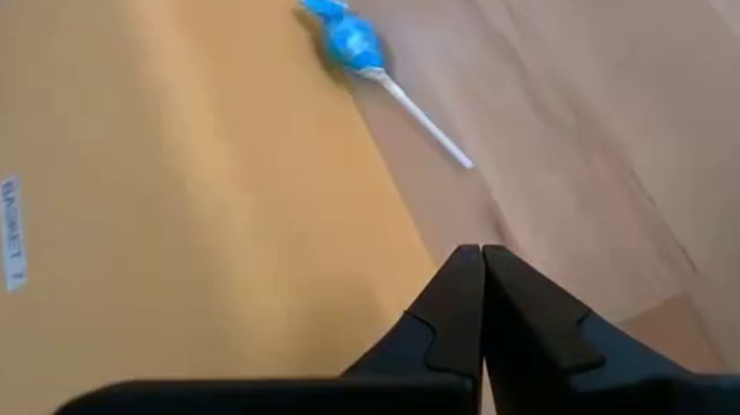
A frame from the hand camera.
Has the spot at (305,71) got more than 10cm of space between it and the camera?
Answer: yes
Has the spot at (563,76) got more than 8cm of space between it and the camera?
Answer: yes
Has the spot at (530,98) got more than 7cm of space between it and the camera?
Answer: yes
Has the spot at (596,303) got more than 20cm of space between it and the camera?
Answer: no
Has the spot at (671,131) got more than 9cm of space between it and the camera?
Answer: yes
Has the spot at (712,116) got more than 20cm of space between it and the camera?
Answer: no
